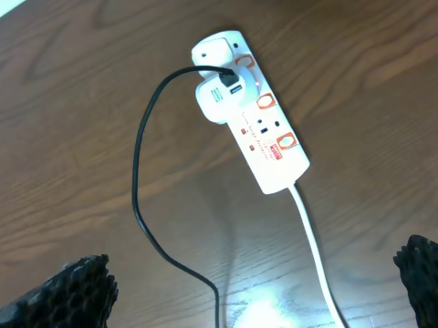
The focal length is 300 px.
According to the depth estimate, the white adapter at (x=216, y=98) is 32.7 cm from the camera.
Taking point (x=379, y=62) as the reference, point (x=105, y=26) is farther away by 9.2 cm.
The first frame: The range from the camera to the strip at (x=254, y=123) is 34.7 cm.
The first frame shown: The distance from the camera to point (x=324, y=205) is 35.3 cm.
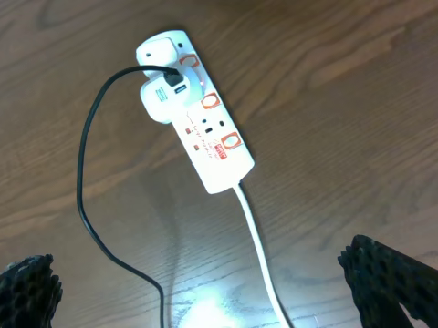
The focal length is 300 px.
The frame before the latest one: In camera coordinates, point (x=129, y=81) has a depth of 41.9 cm.
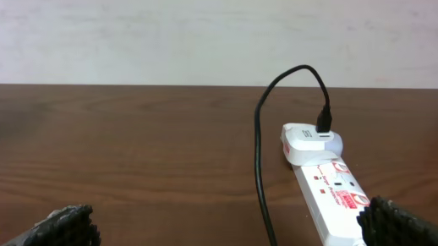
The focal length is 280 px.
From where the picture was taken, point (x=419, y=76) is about 62.0 cm away.
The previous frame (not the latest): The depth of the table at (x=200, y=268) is 37.7 cm.
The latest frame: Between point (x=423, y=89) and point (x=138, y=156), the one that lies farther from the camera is point (x=423, y=89).
